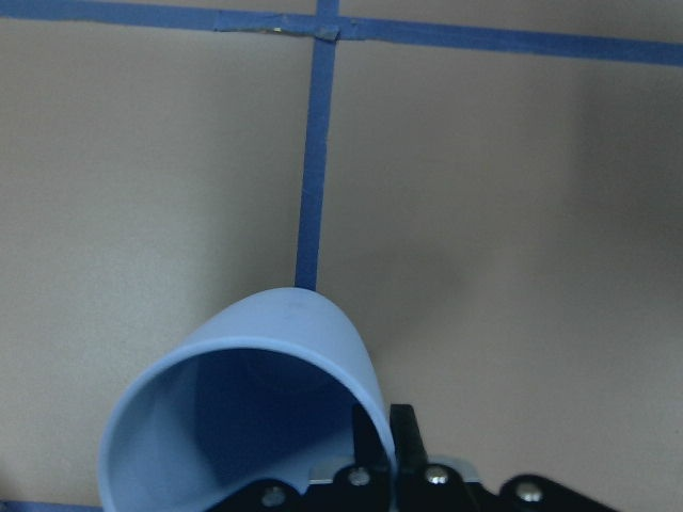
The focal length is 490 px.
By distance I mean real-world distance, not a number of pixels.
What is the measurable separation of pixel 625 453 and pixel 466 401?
0.267 ft

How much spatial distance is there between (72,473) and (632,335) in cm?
27.7

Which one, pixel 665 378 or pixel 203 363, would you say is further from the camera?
pixel 665 378

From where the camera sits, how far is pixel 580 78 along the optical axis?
0.223m

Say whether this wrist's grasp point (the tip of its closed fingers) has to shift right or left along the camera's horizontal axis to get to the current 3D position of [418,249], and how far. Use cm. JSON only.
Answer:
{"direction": "right", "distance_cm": 2.2}

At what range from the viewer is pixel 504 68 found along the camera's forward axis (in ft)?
0.731

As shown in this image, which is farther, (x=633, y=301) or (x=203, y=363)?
(x=633, y=301)

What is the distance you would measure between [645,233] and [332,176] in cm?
14.7

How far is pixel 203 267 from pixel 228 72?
0.090m

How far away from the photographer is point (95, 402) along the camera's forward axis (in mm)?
237

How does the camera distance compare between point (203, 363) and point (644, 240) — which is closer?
point (203, 363)

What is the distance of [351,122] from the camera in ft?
0.738

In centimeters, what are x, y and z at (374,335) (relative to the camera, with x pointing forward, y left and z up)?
(23.3, -1.4, -3.7)

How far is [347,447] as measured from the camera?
18.8 centimetres

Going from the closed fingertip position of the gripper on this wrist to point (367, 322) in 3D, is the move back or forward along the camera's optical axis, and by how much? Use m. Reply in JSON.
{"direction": "forward", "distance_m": 0.072}

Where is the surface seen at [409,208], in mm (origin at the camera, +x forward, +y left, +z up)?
(228, -30, 23)

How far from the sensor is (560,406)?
23.5cm

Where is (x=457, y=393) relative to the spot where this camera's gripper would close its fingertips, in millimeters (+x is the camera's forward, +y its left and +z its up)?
(75, -41, -7)

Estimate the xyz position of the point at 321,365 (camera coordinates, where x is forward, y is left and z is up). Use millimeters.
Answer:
(136, 6, -30)

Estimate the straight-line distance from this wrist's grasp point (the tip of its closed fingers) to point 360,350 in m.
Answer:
0.037

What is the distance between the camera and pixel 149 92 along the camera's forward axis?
8.84 inches

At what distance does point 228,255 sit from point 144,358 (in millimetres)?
64

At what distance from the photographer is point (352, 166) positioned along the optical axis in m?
0.227

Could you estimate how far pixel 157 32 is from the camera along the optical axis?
0.222 metres

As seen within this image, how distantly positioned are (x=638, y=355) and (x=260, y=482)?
201 mm
